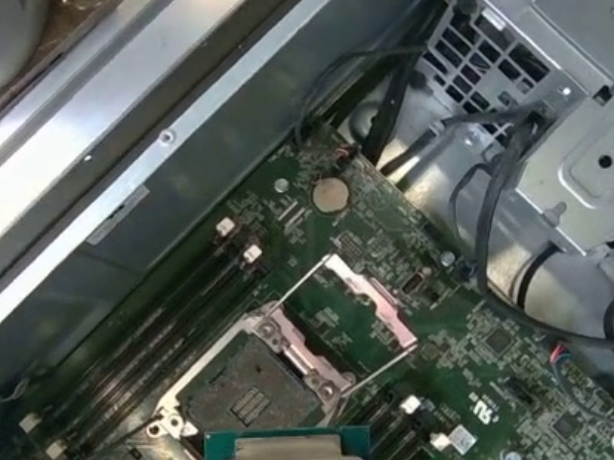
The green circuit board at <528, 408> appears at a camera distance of 32 centimeters.
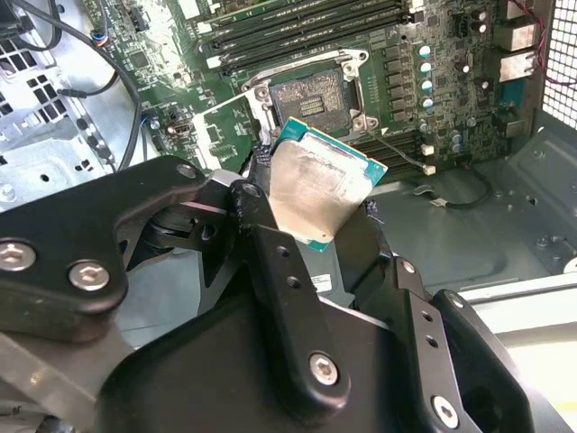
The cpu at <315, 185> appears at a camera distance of 14 centimeters.
